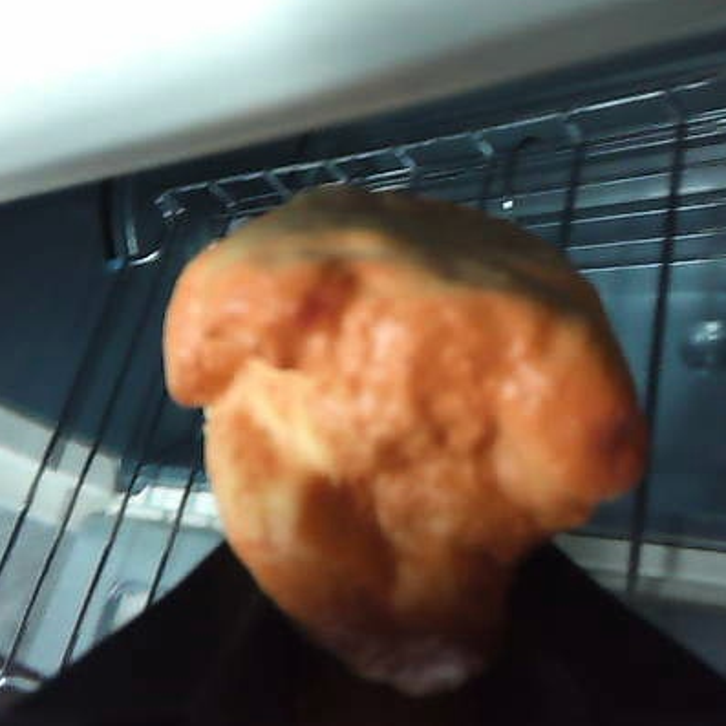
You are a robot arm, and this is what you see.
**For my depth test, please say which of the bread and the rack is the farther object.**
The rack

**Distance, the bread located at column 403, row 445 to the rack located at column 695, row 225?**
17.4 centimeters

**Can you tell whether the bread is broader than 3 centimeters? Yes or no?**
Yes

